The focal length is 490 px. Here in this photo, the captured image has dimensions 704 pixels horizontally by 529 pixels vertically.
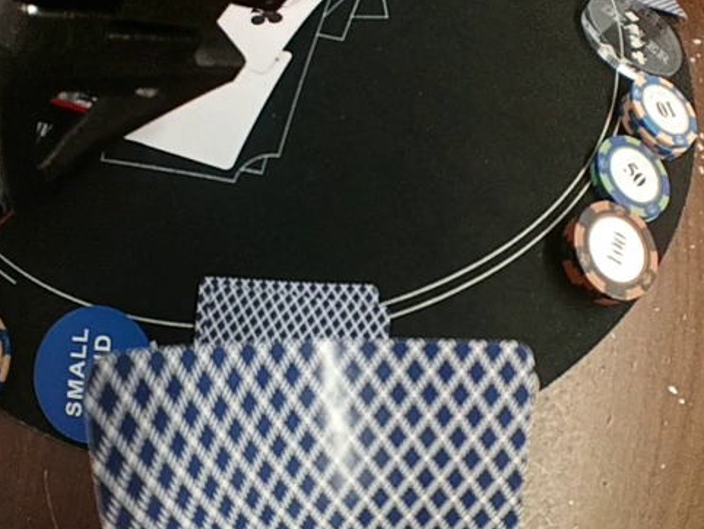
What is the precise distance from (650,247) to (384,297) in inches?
4.26

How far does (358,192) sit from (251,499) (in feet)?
0.461

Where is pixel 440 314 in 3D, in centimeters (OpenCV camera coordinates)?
(3.1, 1.8, 17.0)

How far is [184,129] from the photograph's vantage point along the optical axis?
184 millimetres

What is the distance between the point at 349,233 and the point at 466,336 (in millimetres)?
56

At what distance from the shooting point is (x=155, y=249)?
0.170m

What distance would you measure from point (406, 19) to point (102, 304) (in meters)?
0.178

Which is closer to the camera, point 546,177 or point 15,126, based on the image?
point 15,126

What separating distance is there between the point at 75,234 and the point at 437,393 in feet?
0.534

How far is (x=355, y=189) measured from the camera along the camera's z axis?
18.2 centimetres

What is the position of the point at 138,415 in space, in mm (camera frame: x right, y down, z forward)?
(-24, 16, 49)

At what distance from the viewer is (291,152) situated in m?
0.184

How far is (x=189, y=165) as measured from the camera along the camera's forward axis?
0.180m

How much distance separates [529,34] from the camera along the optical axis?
0.701ft

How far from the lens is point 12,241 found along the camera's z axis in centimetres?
16.6

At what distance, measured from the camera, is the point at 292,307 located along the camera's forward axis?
0.165 m

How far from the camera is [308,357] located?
5.6cm

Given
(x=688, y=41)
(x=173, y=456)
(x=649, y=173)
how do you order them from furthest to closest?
1. (x=688, y=41)
2. (x=649, y=173)
3. (x=173, y=456)

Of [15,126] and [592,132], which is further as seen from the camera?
[592,132]

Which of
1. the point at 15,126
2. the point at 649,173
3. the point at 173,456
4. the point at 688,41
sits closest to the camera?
the point at 173,456

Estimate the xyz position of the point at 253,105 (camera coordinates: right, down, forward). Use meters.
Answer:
(-0.040, -0.064, 0.189)

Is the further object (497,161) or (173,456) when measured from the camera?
(497,161)
